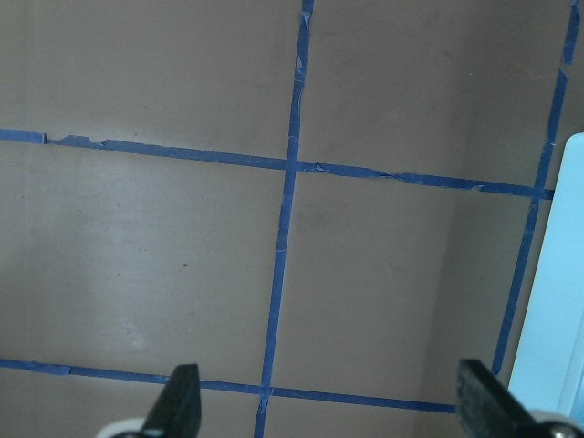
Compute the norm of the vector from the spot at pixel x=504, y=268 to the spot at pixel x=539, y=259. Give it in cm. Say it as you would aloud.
Three centimetres.
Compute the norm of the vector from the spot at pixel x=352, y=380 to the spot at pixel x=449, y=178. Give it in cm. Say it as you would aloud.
Twenty-three centimetres.
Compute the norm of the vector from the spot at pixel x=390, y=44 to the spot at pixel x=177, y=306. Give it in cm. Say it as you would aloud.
Thirty-two centimetres.
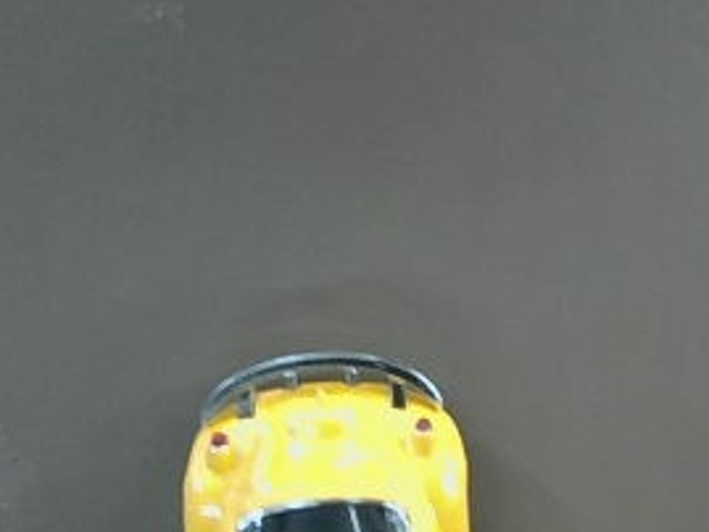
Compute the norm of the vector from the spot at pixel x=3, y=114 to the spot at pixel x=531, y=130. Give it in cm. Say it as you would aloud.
Nine centimetres.
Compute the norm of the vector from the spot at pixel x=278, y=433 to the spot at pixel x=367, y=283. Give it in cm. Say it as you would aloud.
Four centimetres.
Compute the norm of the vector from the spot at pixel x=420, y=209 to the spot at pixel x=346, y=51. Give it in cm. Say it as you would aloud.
Three centimetres.
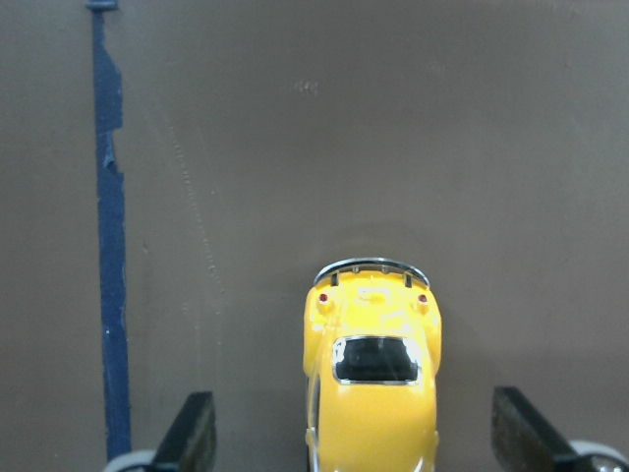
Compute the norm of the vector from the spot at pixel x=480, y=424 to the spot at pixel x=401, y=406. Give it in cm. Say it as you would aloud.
Seven centimetres.
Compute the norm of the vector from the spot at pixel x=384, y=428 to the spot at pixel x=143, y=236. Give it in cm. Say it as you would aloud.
Eleven centimetres.
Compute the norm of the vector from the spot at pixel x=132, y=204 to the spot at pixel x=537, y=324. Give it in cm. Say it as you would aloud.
Sixteen centimetres.
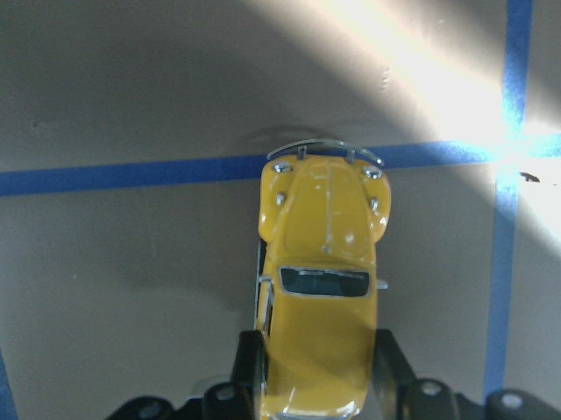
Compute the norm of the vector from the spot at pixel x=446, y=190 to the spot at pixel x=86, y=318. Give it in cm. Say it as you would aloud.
Seventeen centimetres.
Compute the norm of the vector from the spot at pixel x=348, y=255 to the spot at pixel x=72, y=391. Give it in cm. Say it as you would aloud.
Fifteen centimetres.
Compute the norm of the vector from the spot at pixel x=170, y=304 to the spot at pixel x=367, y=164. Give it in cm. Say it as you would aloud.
Eleven centimetres.
